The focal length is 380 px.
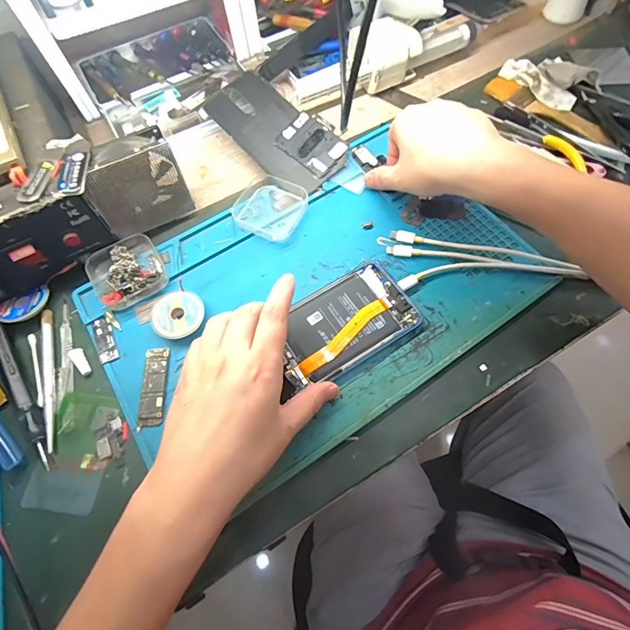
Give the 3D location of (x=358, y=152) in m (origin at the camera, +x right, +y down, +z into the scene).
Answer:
(0.046, -0.174, 0.405)

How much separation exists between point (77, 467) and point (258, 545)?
0.496 feet

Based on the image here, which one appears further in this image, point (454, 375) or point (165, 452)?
point (454, 375)

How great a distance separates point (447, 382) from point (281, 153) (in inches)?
11.12

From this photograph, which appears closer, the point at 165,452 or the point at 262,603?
the point at 165,452

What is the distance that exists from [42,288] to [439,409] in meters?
0.36

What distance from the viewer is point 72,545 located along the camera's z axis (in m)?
0.27

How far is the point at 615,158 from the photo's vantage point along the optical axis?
0.39 m

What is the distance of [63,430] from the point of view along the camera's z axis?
0.30 metres

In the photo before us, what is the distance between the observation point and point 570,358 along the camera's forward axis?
1050 mm

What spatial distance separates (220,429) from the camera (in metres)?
0.23

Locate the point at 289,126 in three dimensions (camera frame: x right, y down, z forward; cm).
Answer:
(-2.7, -20.0, 40.4)

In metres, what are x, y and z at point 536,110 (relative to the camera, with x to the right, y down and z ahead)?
(0.246, -0.227, 0.422)

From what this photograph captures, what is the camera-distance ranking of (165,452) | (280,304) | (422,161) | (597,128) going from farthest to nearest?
(597,128)
(422,161)
(280,304)
(165,452)

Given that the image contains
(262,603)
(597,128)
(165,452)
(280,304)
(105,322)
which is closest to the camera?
(165,452)

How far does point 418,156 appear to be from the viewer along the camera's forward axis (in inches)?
11.93

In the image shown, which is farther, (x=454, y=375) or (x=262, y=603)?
(x=262, y=603)

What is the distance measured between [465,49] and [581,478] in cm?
56.3

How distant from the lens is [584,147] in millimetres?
389

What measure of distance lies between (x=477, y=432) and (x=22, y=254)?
1.891 ft

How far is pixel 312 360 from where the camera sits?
0.31m

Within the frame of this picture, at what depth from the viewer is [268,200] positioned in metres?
0.39

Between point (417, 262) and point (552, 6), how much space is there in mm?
432
